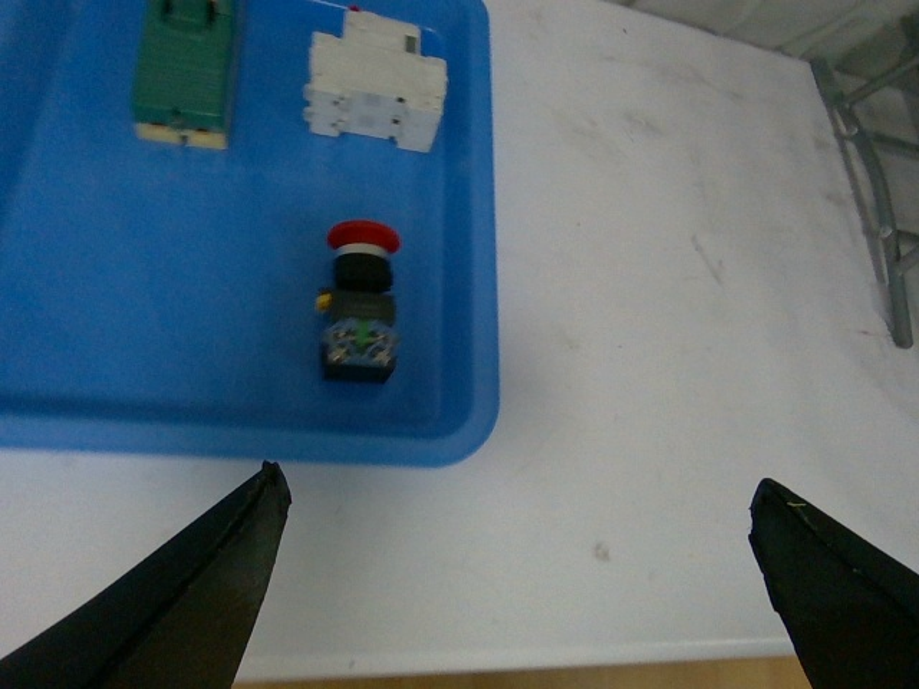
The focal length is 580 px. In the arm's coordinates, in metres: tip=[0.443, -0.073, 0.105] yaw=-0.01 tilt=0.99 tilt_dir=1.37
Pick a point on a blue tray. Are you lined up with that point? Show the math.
Blue tray: pixel (145, 317)
Where the gripper would land if lowered vertically: (358, 563)
Offset right in the image ≈ -0.113 m
Offset up in the image ≈ 0.107 m
Image right, in the arm's axes = (cos(yaw), sin(yaw)) = (cos(-0.01), sin(-0.01)) = (1.000, -0.010)
Image up, in the arm's axes = (-sin(yaw), cos(yaw)) = (0.010, 1.000)
Move = offset right * image right + offset up * image up = -0.113 * (1.000, -0.010) + 0.107 * (0.010, 1.000) = (-0.112, 0.108) m
New position = tip + move = (0.443, -0.073) + (-0.112, 0.108) = (0.331, 0.035) m
Distance to move = sqrt((-0.112)^2 + 0.108^2) = 0.156 m
Lined up (within 0.02 m)? 0.156 >= 0.02, so no
